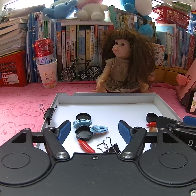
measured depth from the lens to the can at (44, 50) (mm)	314
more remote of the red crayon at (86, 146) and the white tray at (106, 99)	white tray
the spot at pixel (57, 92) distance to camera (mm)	375
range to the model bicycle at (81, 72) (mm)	453
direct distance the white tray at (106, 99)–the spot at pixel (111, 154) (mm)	253
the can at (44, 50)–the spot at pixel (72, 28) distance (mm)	154
